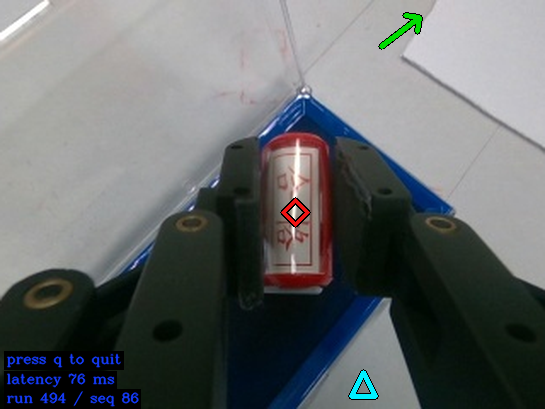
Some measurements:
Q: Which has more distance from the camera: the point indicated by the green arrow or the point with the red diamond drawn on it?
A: The point indicated by the green arrow.
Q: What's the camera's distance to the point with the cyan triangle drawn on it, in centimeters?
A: Roughly 15.0 centimeters.
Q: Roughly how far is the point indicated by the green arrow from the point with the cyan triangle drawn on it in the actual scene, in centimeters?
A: Roughly 18.3 centimeters.
